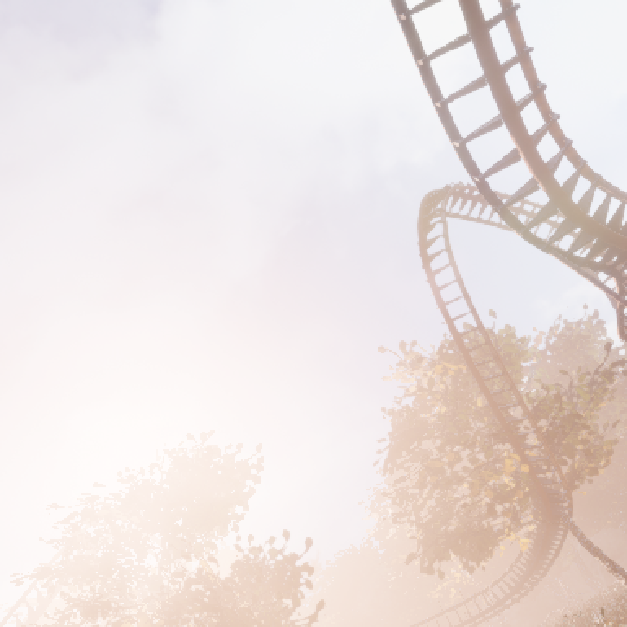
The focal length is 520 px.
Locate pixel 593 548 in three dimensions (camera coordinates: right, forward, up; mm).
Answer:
(15998, 28076, -13389)

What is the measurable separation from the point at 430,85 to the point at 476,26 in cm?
154

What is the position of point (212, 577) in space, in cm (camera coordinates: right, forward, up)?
(-364, 1979, -984)

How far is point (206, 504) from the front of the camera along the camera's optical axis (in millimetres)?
23674

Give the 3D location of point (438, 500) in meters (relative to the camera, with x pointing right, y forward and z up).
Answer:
(7.90, 31.63, -11.67)

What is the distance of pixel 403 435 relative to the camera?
32.0 meters

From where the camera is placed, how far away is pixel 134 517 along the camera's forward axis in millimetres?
22668

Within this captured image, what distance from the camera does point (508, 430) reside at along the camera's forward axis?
2555 centimetres

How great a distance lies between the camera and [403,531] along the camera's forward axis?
67624mm

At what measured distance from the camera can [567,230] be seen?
12611 mm

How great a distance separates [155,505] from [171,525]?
1366mm

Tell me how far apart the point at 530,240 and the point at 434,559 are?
74.1 feet

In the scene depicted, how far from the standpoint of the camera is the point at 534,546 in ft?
116

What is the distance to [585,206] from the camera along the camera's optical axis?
40.6ft

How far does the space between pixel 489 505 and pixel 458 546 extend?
3.01 metres

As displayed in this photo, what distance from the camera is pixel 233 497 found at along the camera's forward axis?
24.0 metres

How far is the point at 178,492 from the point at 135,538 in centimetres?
229

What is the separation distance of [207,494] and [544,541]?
897 inches
